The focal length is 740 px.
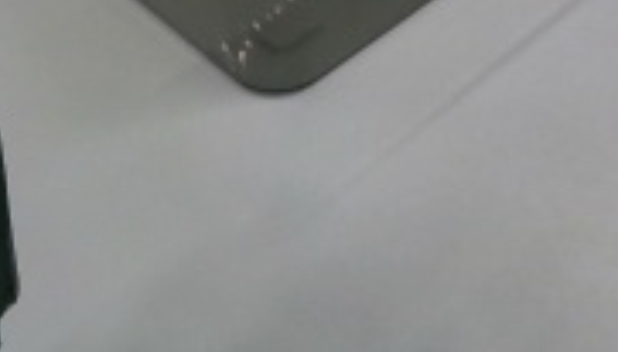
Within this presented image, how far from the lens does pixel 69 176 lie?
0.833 ft

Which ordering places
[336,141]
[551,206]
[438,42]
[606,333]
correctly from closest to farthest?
[606,333] → [551,206] → [336,141] → [438,42]

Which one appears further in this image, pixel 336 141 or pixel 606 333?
pixel 336 141

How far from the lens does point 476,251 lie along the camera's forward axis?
8.97 inches

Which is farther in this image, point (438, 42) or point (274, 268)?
point (438, 42)

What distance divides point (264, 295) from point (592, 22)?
0.540 ft

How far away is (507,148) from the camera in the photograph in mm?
249

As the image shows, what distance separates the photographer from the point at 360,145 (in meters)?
0.254

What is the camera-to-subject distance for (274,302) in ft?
0.729

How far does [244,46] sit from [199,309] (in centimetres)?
9.0

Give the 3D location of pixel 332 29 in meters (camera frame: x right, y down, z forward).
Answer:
(0.008, -0.052, 0.258)

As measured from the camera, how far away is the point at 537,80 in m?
0.266

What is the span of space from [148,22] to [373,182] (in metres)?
0.120

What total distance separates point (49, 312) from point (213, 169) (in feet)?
0.225

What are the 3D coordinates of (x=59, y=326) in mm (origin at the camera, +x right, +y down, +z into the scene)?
(-74, 44, 222)

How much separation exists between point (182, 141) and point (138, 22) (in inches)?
2.65

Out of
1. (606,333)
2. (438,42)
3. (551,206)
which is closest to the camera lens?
(606,333)

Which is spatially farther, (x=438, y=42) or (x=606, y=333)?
(x=438, y=42)

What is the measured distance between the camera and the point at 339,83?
0.889 feet

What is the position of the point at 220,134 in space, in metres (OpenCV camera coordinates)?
(-0.031, -0.015, 0.260)

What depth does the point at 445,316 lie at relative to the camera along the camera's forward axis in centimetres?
21.6

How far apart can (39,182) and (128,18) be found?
8.2 cm

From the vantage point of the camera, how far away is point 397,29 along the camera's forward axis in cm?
28.5
